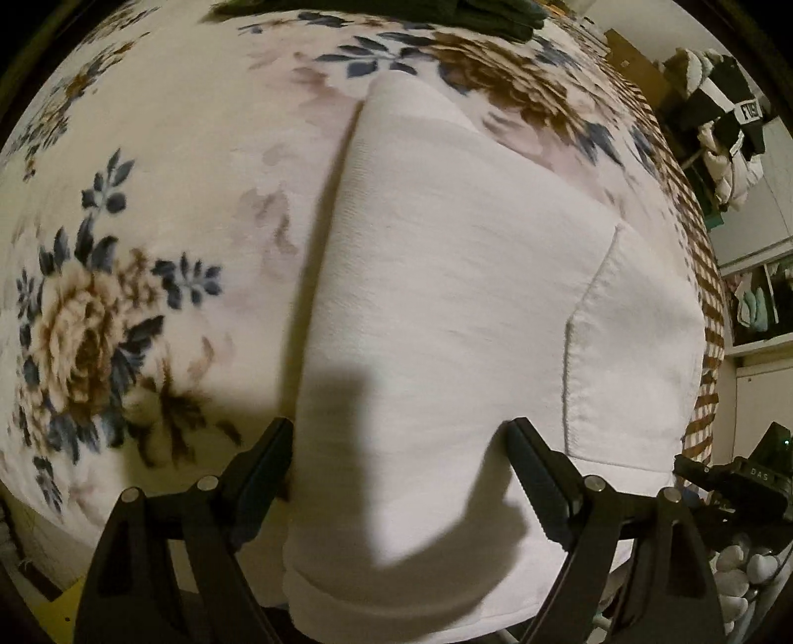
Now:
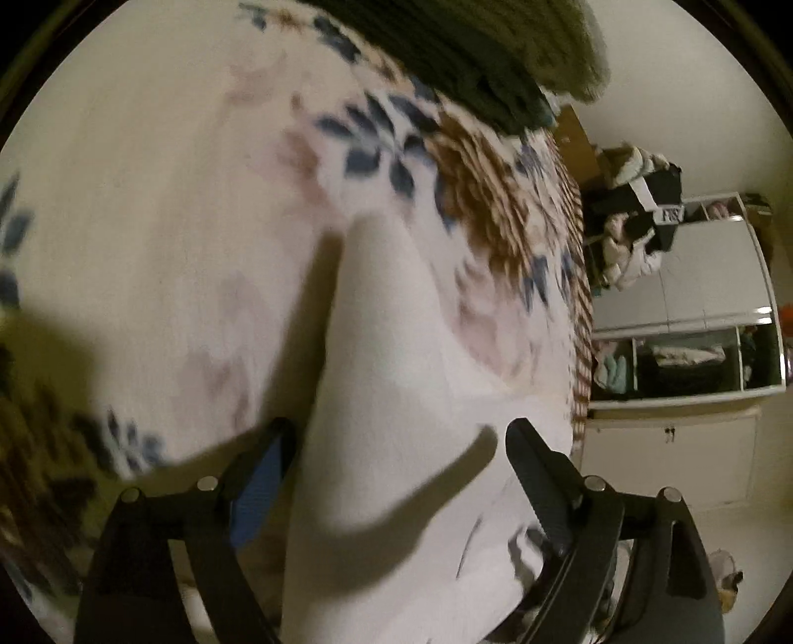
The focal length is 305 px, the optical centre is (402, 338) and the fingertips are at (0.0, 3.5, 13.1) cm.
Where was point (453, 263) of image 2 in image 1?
[478, 113]
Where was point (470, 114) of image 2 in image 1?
[469, 31]
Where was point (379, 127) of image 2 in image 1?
[373, 49]
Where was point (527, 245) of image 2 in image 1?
[572, 112]
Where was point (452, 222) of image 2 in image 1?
[467, 90]
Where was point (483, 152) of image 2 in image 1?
[492, 50]
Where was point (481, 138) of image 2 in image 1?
[487, 43]
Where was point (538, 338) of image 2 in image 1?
[618, 192]
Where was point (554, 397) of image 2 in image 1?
[666, 264]
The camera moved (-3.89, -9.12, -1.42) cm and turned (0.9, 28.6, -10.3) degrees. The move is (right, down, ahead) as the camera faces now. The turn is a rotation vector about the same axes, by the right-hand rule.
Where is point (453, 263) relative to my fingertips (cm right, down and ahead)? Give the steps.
Same point in image 1: (478, 113)
Lens distortion: too large to triangulate
Estimated depth ≈ 17.7 cm
Right of the camera = (x - centre x) × depth / focal length = (453 - 402) × 17.7 / 305 = 3.0 cm
Down from the camera = (y - centre y) × depth / focal length = (263 - 338) × 17.7 / 305 = -4.4 cm
Offset = (right, down, depth) - fingertips = (3.0, -4.4, 17.7) - (0.0, 3.5, 13.1) = (3.0, -7.9, 4.6) cm
If I closed now, would that point be between the fingertips? no
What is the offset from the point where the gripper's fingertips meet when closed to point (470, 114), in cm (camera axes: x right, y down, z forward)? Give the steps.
Same point in image 1: (469, 31)
Lens distortion: too large to triangulate
Estimated depth ≈ 22.0 cm
Right of the camera ≈ 6.3 cm
Down from the camera ≈ -20.6 cm
Offset = (right, down, depth) - fingertips = (6.3, -20.6, 22.0) - (0.0, 3.5, 13.1) = (6.3, -24.1, 8.9) cm
If I closed now, would that point be between the fingertips? no
